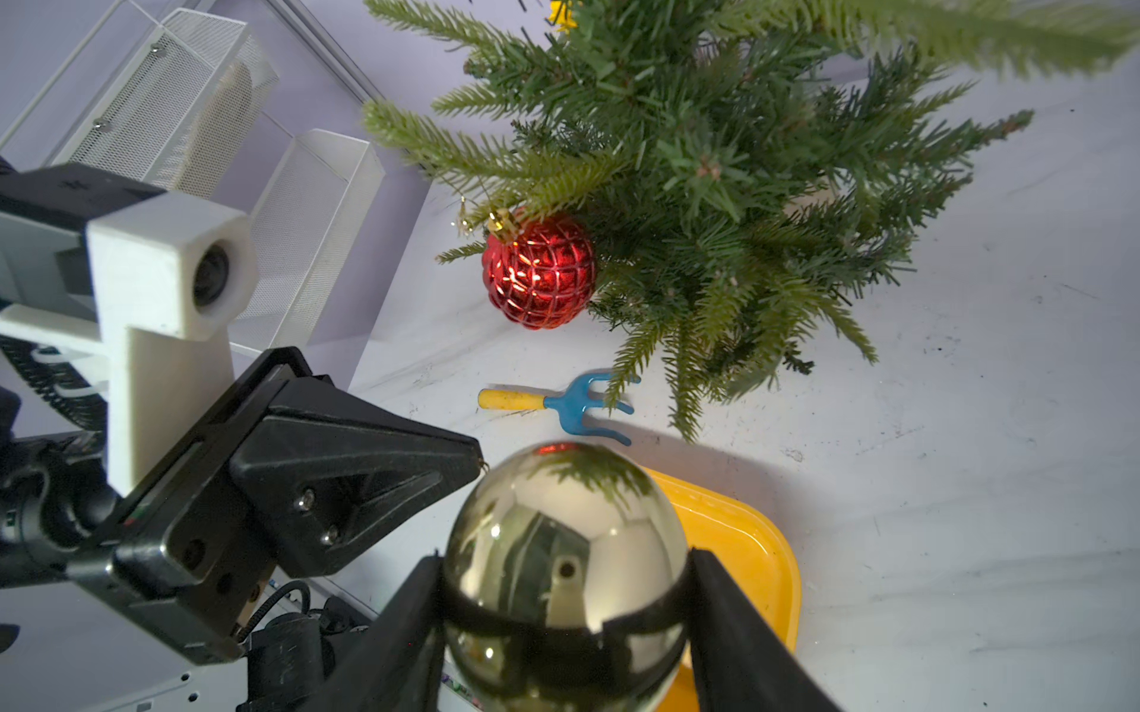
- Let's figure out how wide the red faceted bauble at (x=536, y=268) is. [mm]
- Around 53 mm, I'd say.
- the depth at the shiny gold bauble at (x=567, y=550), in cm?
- About 7.9 cm.
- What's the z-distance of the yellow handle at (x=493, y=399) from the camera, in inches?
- 21.0 in from the camera.
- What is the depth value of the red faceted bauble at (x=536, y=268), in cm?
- The depth is 18.3 cm.
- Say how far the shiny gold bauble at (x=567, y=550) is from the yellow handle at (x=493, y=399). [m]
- Close to 0.465 m.
